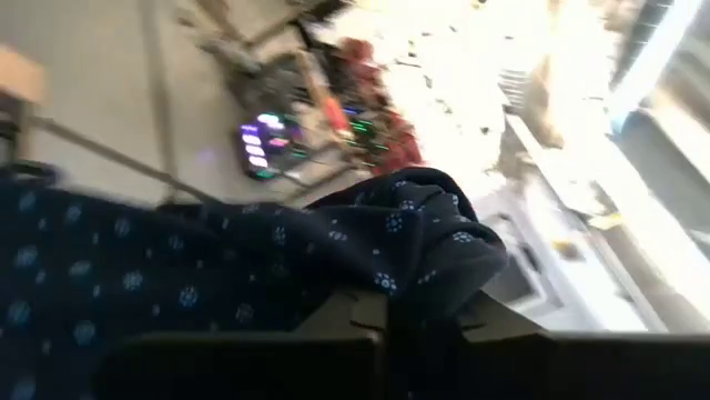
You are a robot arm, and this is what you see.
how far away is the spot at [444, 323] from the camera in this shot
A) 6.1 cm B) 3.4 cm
A
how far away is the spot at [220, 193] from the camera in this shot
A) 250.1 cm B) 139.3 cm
A
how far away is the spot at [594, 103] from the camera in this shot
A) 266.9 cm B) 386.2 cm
A
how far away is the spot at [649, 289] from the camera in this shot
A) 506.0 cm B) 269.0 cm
B
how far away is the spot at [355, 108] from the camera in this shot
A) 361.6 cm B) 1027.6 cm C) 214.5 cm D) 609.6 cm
A
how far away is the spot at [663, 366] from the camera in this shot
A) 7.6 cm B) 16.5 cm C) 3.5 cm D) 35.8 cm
C
